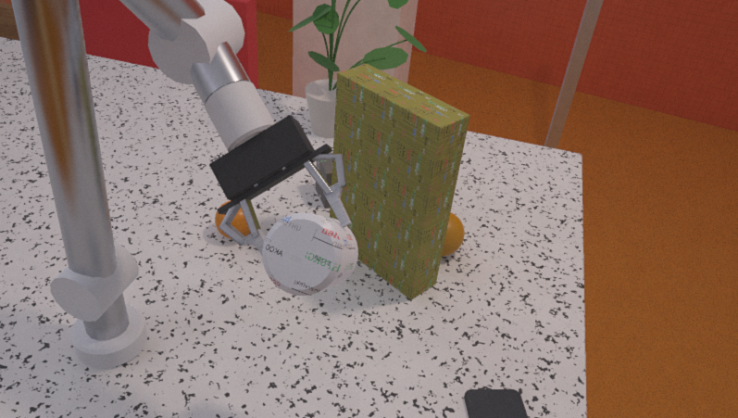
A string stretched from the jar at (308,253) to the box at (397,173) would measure 12.6 in.
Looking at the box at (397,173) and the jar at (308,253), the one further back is the box.
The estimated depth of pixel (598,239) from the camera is 87.8 in.
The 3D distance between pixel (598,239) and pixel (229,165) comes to 75.0 in.
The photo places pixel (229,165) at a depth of 23.9 in.
